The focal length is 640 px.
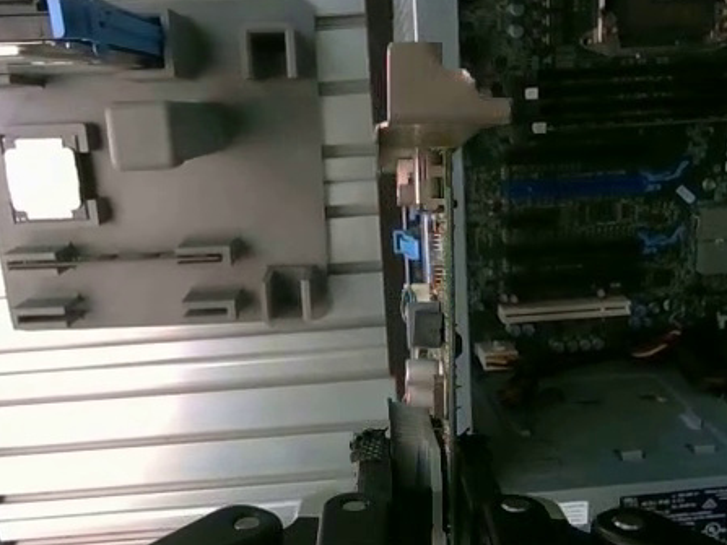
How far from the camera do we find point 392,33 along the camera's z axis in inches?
15.04

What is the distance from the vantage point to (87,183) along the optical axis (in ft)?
1.361

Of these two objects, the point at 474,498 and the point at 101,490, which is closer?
the point at 474,498

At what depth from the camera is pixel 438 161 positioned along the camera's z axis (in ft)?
0.454

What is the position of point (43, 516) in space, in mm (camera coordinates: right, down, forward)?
(-242, 185, 489)

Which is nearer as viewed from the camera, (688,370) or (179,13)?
(688,370)

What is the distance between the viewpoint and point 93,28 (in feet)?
0.870

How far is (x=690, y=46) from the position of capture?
1.255ft

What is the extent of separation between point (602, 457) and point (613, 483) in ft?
0.075

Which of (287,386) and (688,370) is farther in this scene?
(287,386)

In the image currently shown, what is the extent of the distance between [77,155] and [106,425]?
196mm

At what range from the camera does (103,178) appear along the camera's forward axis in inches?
16.54

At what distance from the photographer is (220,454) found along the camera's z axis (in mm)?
473

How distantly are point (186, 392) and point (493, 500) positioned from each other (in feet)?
1.257

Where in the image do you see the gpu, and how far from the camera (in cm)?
[418,457], 13.6 cm

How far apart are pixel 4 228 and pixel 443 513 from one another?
0.397 m

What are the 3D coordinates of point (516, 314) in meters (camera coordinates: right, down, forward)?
(0.101, 0.028, 0.418)

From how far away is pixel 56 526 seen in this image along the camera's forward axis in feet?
1.604
